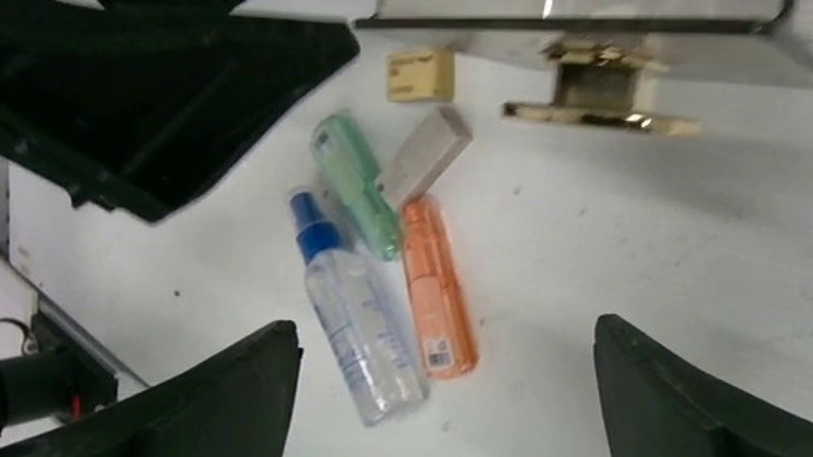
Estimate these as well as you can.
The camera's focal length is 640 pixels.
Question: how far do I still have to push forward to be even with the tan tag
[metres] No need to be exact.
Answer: 0.17

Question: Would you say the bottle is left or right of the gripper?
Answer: left

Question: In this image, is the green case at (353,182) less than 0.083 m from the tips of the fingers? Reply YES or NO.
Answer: NO

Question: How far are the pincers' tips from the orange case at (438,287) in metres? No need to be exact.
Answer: 0.15

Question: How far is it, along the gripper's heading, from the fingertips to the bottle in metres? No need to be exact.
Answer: 0.09

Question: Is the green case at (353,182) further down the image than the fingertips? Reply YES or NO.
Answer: NO

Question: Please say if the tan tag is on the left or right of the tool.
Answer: left

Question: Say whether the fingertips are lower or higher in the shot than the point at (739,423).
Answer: higher

